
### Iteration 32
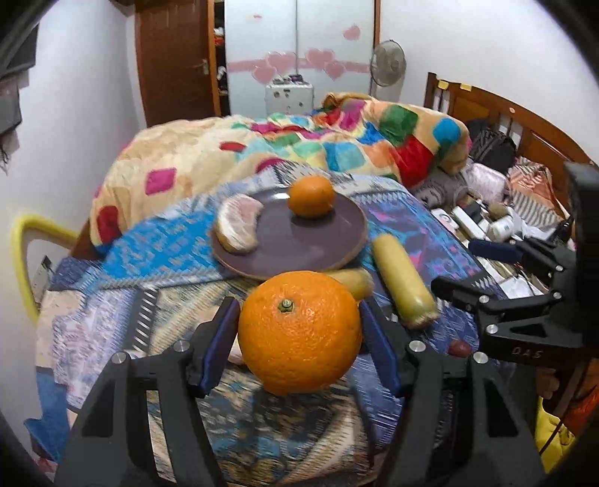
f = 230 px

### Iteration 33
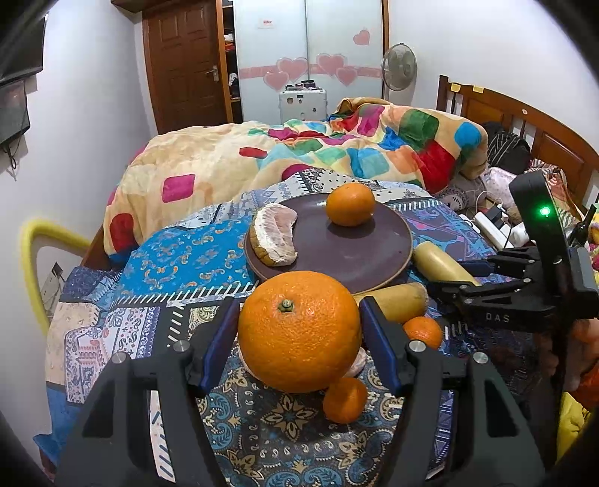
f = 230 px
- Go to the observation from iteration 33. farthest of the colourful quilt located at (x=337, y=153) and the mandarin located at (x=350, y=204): The colourful quilt.
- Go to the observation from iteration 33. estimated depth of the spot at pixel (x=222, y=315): 94 mm.
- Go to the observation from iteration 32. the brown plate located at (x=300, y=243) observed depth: 276 mm.
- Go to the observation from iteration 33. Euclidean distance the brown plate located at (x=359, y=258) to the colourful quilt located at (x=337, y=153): 431 mm.
